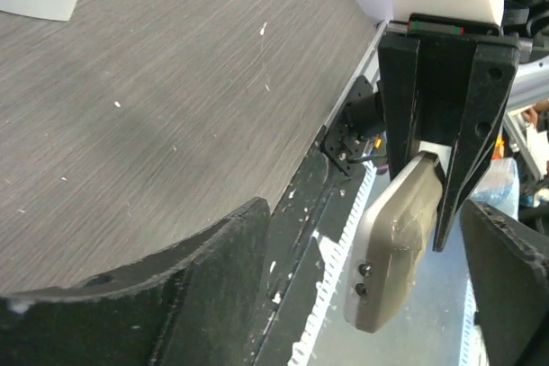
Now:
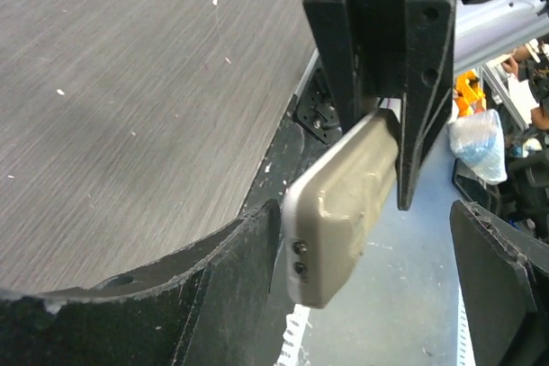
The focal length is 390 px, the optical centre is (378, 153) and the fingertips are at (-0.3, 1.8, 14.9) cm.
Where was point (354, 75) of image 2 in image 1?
[411, 118]
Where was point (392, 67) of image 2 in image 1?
[442, 115]
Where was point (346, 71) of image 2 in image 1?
[405, 114]
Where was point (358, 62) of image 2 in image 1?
[415, 106]
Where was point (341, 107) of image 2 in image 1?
[395, 146]
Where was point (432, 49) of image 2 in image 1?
[489, 104]
